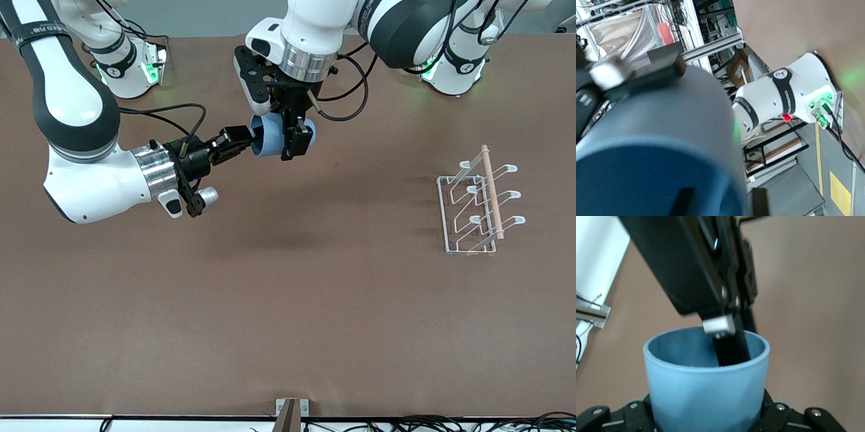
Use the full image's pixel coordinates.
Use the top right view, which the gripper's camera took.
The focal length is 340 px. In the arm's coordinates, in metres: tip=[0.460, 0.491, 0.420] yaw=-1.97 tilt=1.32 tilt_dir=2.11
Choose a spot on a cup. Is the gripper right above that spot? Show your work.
Cup: pixel (635, 177)
Where the gripper would land: (721, 205)
Offset right in the image ≈ -0.037 m
Offset up in the image ≈ -0.017 m, after correcting for the viewing angle (in raw pixels, the point is above the landing spot)
Image right, in the arm's axes = (cos(yaw), sin(yaw)) = (cos(-1.97), sin(-1.97)) = (-0.389, -0.921)
Image up, in the arm's axes = (-sin(yaw), cos(yaw)) = (0.921, -0.389)
Move = offset right · image right + offset up · image up = -0.037 · (-0.389, -0.921) + (-0.017) · (0.921, -0.389) = (-0.001, 0.041) m
New position = tip + move = (0.460, 0.491) + (-0.001, 0.041) = (0.459, 0.532) m
Distance to move = √((-0.001)² + 0.041²) = 0.041 m
Lined up (within 0.02 m)? 0.041 ≥ 0.02, so no
